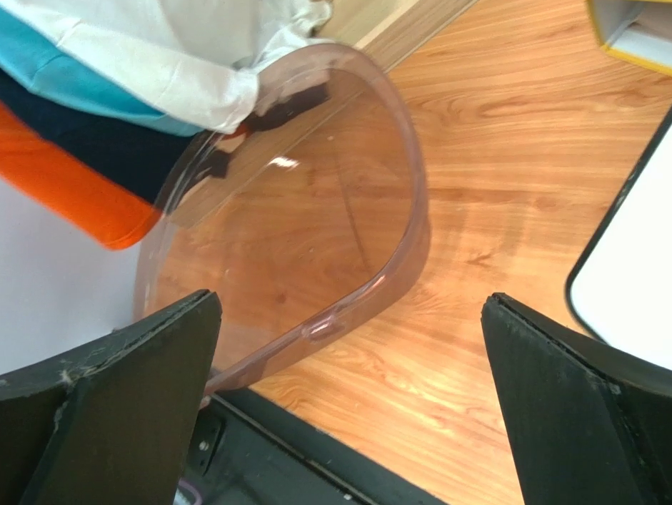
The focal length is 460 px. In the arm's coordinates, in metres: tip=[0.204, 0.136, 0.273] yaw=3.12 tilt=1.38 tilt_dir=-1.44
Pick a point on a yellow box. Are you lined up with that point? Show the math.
Yellow box: pixel (654, 24)
Going straight down, the gripper lands at: (573, 390)
Gap right in the image ≈ 0.124 m
Gap up in the image ≈ 0.280 m
Image right, in the arm's axes = (cos(yaw), sin(yaw)) = (cos(3.12), sin(3.12)) = (-1.000, 0.022)
Image up, in the arm's axes = (-sin(yaw), cos(yaw)) = (-0.022, -1.000)
Move = gap right × image right + gap up × image up = 0.124 × (-1.000, 0.022) + 0.280 × (-0.022, -1.000) = (-0.130, -0.277) m
Target = tip + move = (0.204, 0.136) + (-0.130, -0.277) = (0.074, -0.141) m
Length of the move = √((-0.130)² + (-0.277)²) = 0.306 m
Lined up (within 0.02 m)? 0.306 ≥ 0.02, so no
